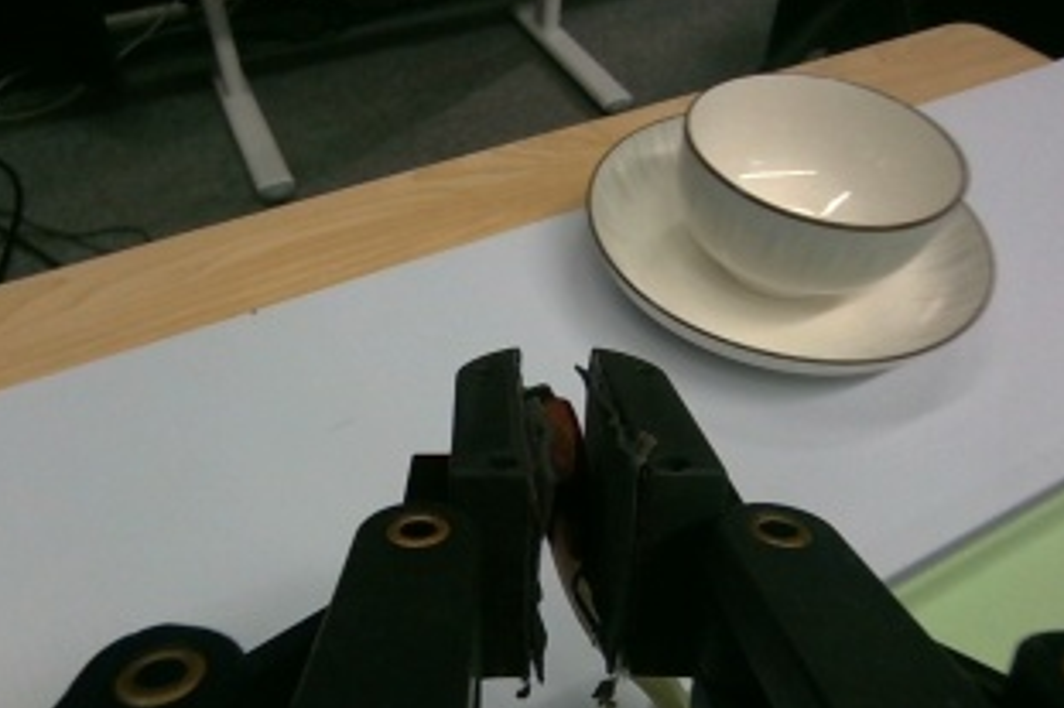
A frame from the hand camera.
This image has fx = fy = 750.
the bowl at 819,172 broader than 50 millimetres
Yep.
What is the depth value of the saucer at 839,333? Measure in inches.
About 12.9 inches.
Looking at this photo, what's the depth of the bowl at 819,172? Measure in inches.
About 13.7 inches.
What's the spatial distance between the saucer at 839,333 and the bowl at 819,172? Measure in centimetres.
About 8.0 centimetres.
